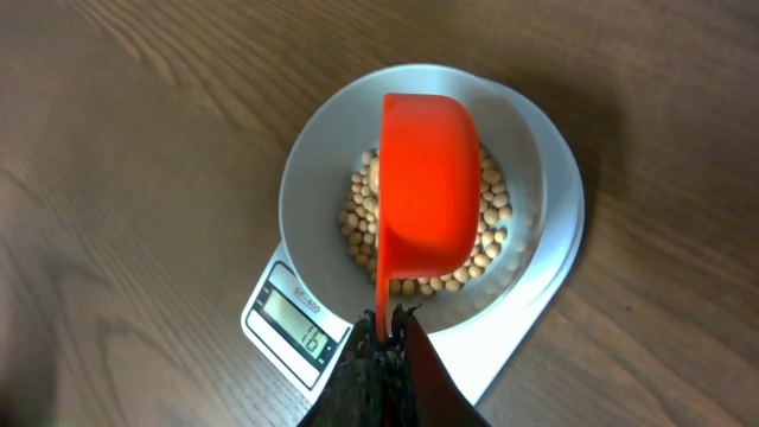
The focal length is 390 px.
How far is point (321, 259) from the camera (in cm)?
19.4
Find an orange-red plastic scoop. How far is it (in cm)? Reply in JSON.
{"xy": [428, 141], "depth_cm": 10.5}
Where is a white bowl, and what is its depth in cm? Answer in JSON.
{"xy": [340, 131], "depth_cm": 19.9}
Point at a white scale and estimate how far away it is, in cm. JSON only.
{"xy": [293, 330], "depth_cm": 25.0}
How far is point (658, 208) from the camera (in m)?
0.202
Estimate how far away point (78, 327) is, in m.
0.349
